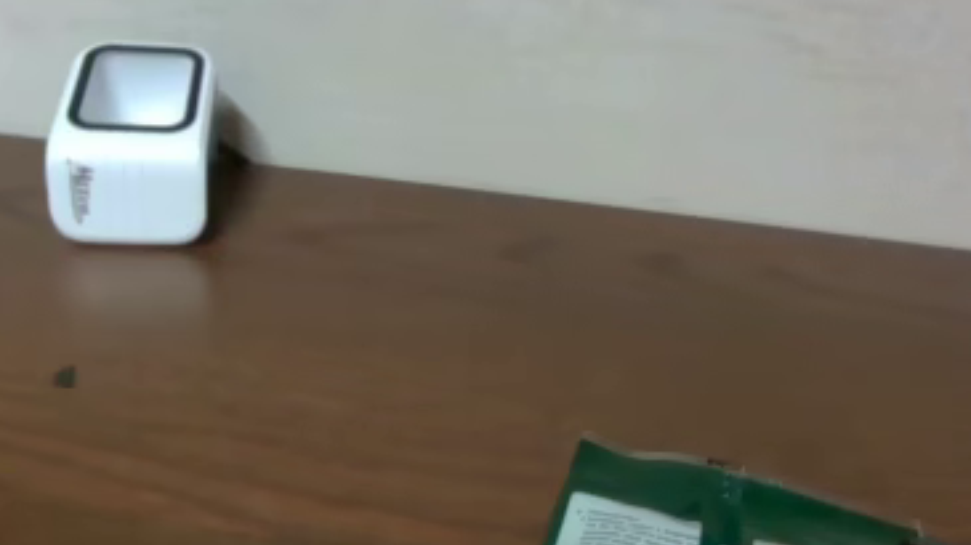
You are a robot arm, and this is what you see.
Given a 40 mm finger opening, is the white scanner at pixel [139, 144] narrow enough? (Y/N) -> N
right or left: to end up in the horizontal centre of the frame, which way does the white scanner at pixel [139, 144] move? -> Right
